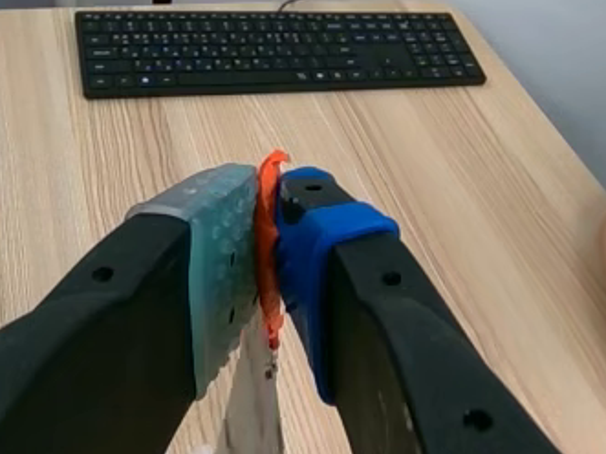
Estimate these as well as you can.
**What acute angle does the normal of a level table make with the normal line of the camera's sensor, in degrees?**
41

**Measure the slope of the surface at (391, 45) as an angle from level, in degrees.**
2

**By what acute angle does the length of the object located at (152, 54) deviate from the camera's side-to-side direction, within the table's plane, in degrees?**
15

